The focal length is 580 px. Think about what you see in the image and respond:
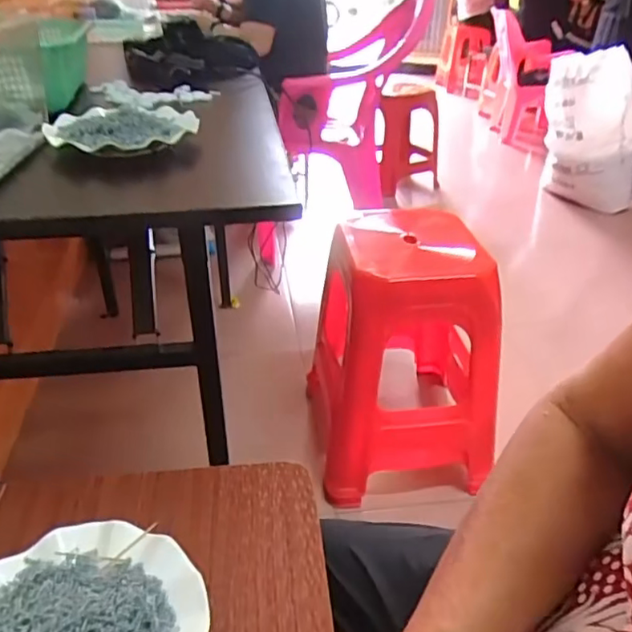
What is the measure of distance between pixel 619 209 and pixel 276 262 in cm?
155.5

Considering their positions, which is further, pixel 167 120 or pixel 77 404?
pixel 77 404

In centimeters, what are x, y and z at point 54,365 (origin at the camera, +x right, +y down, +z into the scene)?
(-34.0, 6.4, 76.1)

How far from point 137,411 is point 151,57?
0.841 meters

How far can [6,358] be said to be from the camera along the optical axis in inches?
29.84

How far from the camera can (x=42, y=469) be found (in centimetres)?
145.2

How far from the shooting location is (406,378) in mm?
1526

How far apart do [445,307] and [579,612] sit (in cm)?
75.8

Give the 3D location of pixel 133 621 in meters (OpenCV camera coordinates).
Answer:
(-0.129, 0.216, 0.413)

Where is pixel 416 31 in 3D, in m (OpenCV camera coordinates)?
(0.341, -0.963, 1.981)

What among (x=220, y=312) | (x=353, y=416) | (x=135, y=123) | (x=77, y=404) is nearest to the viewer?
(x=135, y=123)

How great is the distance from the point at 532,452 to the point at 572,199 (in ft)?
8.480

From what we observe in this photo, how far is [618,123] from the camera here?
239.4 centimetres

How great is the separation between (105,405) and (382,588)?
113.4cm

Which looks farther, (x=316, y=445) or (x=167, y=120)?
(x=316, y=445)

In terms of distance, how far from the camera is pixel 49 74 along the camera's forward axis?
2.827ft

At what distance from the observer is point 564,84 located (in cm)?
242.4

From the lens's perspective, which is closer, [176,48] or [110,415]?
[176,48]

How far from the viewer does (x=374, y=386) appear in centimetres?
108.2

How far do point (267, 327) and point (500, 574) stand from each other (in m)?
1.716

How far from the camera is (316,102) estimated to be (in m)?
1.967

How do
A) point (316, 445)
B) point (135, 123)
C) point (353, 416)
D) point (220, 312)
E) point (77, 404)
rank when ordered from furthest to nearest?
1. point (220, 312)
2. point (316, 445)
3. point (77, 404)
4. point (353, 416)
5. point (135, 123)

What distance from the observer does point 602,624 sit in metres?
0.275
